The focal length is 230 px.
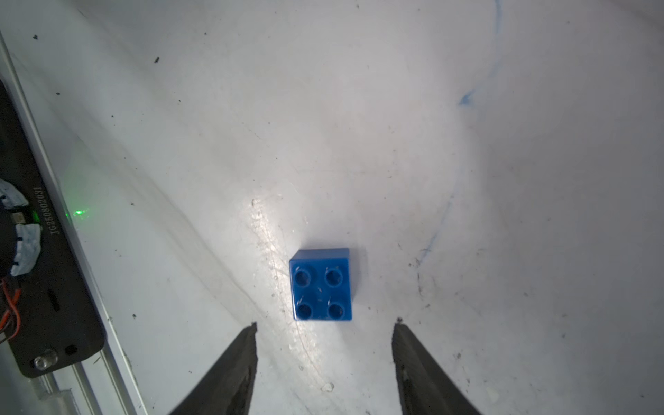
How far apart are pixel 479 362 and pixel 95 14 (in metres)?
0.30

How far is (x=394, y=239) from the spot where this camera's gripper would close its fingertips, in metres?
0.06

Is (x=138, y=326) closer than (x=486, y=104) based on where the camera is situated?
No

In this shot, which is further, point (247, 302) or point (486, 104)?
point (247, 302)

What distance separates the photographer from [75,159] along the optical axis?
15.6 centimetres

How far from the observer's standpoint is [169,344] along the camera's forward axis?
6.20 inches

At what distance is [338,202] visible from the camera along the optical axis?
135mm

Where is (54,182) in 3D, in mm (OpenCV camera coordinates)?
(-185, -16, 159)

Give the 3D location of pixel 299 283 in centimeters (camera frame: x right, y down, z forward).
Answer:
(-1.3, 3.6, 11.9)

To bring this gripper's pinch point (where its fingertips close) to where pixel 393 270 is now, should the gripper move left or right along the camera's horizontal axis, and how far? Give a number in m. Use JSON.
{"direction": "right", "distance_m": 0.038}

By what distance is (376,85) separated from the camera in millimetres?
128

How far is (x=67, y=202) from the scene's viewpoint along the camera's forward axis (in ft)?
0.52

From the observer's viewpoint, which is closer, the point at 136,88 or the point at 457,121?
the point at 457,121

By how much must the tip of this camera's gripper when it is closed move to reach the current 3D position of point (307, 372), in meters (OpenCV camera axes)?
(-0.011, 0.046, 0.051)

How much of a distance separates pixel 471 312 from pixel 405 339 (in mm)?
71

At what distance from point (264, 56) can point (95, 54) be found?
0.11m

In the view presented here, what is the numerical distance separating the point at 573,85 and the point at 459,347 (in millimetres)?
141

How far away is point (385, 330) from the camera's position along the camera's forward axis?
0.452 feet

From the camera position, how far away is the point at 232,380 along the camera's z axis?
6.9 cm

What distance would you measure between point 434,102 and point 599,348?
15.0 cm

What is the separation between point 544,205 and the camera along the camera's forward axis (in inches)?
4.80

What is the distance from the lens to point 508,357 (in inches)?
5.11

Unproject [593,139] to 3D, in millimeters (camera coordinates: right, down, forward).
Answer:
(136, -32, 117)

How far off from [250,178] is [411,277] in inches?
4.28

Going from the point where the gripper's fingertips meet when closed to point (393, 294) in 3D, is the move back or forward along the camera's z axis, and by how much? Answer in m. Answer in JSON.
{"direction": "forward", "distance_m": 0.040}
